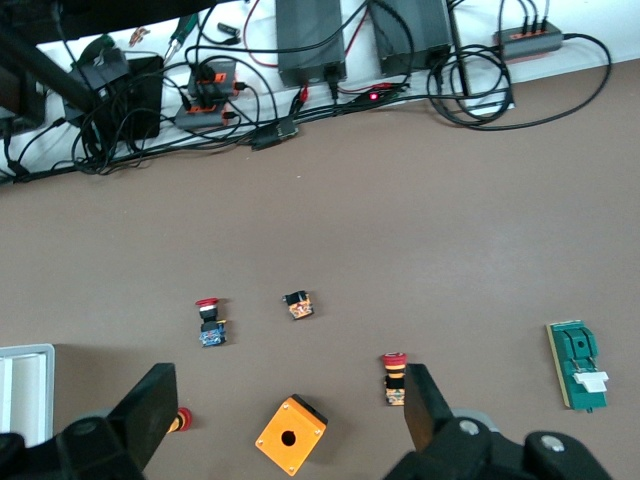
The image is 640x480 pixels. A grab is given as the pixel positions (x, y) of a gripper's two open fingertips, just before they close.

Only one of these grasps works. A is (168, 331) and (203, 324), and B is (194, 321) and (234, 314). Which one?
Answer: B

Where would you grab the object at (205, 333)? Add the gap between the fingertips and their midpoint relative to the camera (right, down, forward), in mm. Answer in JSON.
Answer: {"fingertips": [[197, 325], [233, 319]], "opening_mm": 67, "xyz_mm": [-185, 134, 664]}

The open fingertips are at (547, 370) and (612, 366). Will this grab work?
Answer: Yes

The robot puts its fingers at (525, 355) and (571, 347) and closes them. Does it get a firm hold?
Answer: No

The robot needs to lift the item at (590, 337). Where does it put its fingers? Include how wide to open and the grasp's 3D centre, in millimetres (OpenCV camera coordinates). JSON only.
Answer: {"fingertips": [[555, 370], [604, 365]], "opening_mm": 66, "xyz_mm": [368, 176, 550]}

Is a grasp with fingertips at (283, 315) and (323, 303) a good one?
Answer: Yes

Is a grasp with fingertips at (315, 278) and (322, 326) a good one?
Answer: No

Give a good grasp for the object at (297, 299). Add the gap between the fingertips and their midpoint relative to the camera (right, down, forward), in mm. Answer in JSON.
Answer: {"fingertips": [[298, 323], [303, 285]], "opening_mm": 62, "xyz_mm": [-36, 100, 647]}

